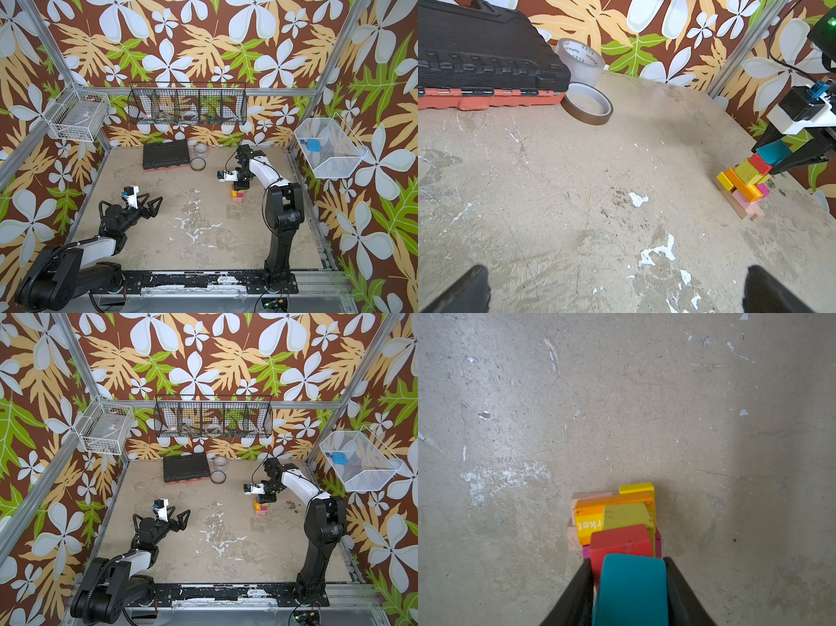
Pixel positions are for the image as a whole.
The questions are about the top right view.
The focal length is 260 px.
**Operator question: is the teal block at (773, 151) on the right of the gripper?**
yes

**Going 13 cm along the direction the fingers point: short of the teal block at (773, 151) still?**
yes

